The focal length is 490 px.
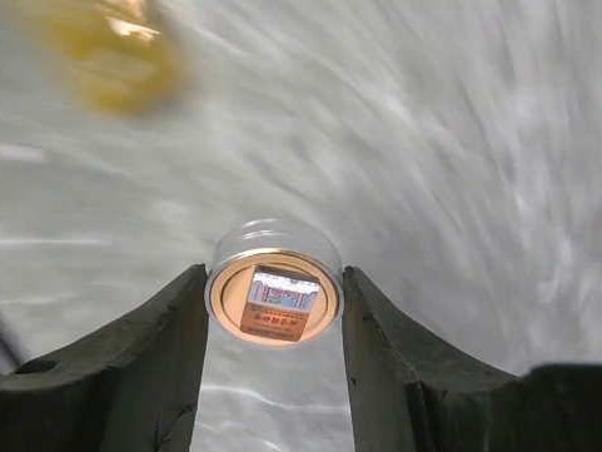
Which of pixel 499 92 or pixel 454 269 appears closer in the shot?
pixel 499 92

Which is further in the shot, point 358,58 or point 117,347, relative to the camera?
point 358,58

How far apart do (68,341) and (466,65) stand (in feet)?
0.81

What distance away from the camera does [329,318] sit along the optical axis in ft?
0.48

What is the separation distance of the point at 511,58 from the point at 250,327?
0.14m

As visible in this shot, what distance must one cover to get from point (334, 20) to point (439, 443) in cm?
17.7

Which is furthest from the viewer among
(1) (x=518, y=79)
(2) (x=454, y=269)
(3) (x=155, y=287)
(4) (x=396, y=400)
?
(3) (x=155, y=287)

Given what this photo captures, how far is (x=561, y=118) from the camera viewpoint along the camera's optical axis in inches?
7.86

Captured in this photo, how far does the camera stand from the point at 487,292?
23.1cm

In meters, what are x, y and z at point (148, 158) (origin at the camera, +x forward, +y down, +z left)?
(0.226, -0.031, 0.071)

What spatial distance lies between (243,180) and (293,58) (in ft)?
0.19

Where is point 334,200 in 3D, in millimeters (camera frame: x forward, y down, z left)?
(223, -11, -15)

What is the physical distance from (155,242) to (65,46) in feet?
0.32

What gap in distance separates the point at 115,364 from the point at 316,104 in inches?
6.09

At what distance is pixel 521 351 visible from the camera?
24.1 centimetres

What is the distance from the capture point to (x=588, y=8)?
0.604ft

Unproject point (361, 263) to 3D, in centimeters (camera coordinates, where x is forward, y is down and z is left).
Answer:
(23.3, 1.8, -2.8)

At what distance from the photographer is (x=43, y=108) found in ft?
0.73

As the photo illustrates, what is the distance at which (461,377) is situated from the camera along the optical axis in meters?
0.07

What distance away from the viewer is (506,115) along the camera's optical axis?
0.20 meters

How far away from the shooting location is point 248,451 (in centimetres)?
28.5

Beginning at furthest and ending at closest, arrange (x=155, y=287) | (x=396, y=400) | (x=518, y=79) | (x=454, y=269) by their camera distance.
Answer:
(x=155, y=287)
(x=454, y=269)
(x=518, y=79)
(x=396, y=400)

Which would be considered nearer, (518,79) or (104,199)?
(518,79)
